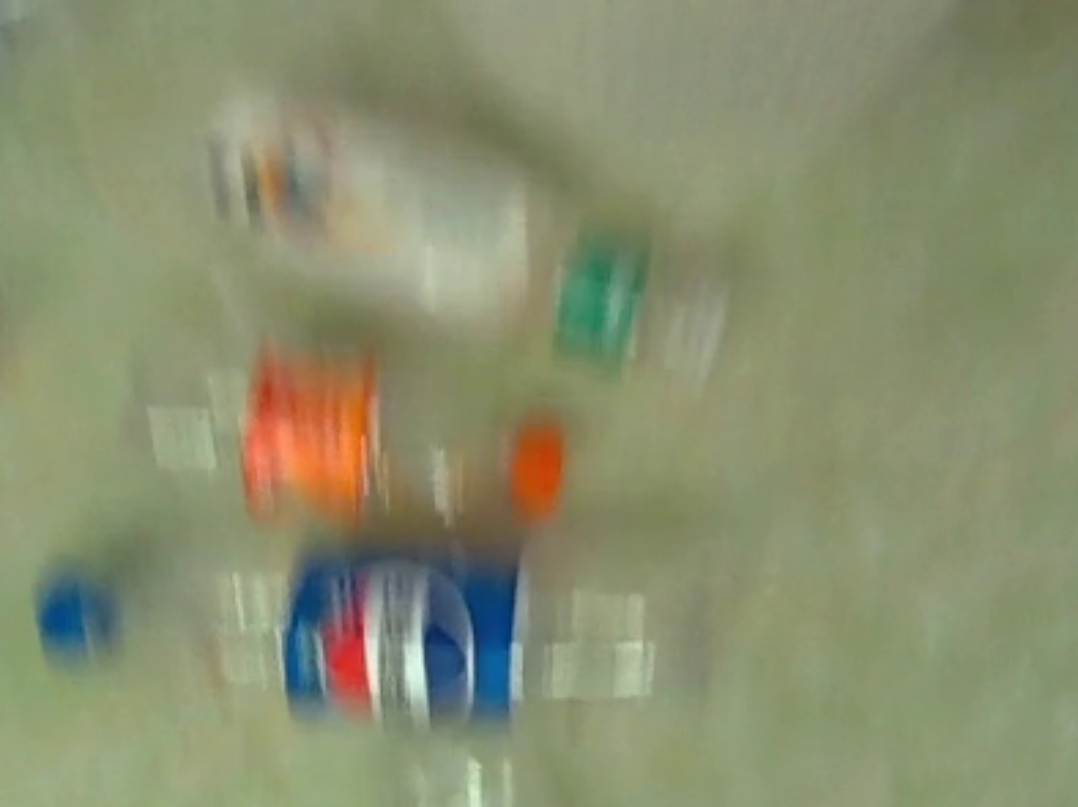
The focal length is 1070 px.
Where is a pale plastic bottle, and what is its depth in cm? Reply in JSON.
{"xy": [409, 222], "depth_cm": 37.8}
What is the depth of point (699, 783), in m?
0.39
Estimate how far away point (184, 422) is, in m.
0.43
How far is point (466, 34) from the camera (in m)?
0.42
